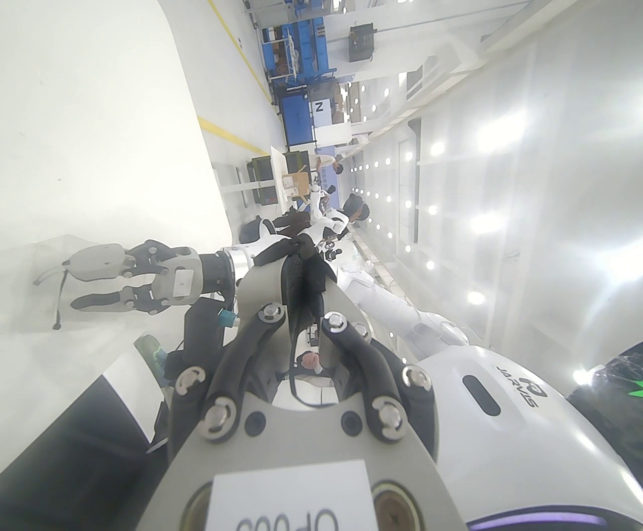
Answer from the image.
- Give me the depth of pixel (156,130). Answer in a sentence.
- The camera is 45 cm from pixel (156,130).
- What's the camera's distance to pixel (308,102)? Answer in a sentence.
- I'd say 546 cm.
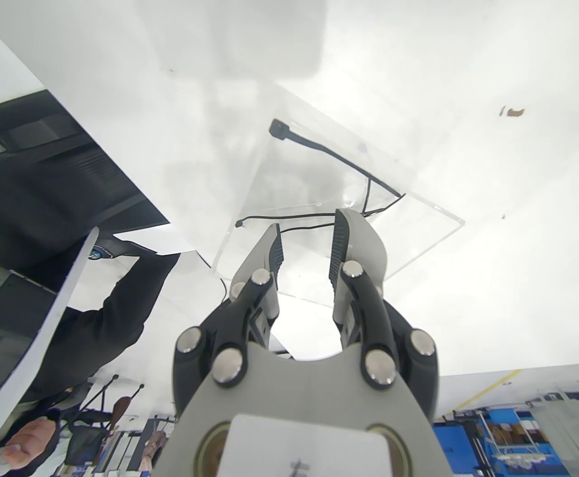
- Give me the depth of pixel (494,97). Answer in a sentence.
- The camera is 10 cm from pixel (494,97).
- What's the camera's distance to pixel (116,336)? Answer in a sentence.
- I'd say 63 cm.
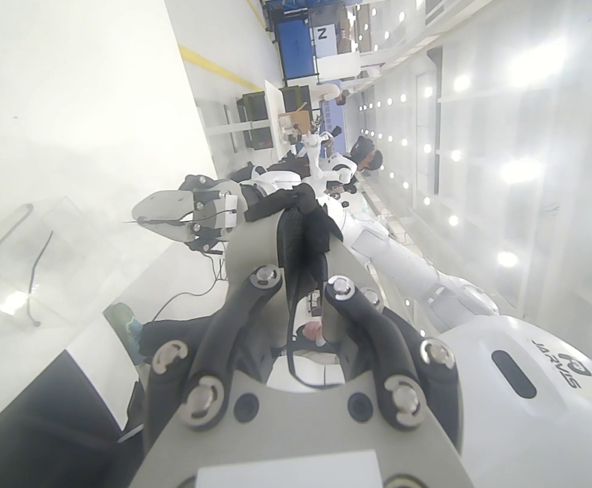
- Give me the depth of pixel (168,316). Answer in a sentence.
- The camera is 160 cm from pixel (168,316).
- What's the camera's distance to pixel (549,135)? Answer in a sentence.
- I'd say 324 cm.
